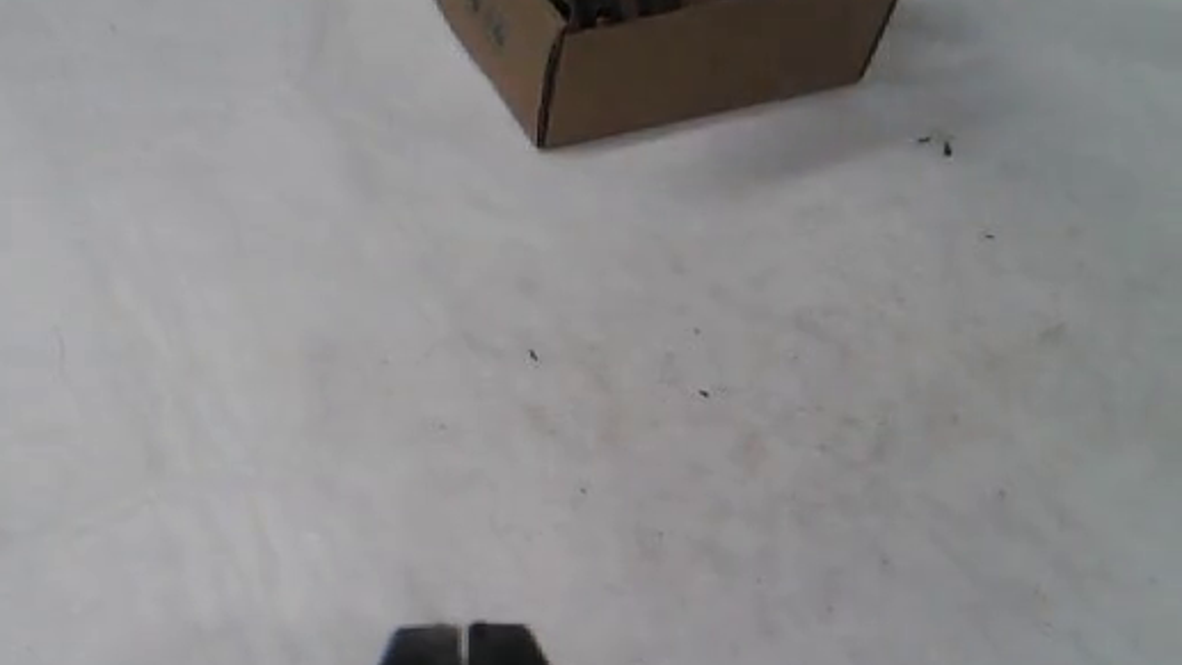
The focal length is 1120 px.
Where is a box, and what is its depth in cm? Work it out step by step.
Position in the image: (703, 65)
Endpoints: (446, 20), (888, 20)
Size in the image = 888 - 446 = 442 px
Actual size: about 17.5 cm
Distance from the camera = focal length * actual size / size in the image = 1120 * 17.5 / 442 = 44.3 cm
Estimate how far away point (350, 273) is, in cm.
37.9
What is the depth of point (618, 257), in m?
0.39
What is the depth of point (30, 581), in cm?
29.8
